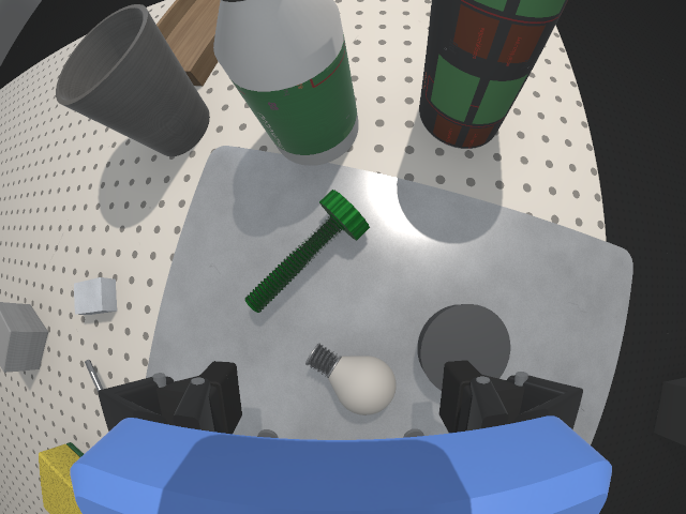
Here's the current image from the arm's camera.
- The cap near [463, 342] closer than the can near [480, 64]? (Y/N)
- N
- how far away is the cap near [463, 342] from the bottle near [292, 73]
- Approx. 144 mm
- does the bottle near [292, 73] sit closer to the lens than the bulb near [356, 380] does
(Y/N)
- Y
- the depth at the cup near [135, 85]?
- Approx. 131 mm
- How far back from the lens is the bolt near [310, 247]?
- Approx. 169 mm
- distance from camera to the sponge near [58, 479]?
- Approx. 146 mm
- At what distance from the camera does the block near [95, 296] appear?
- Approx. 189 mm
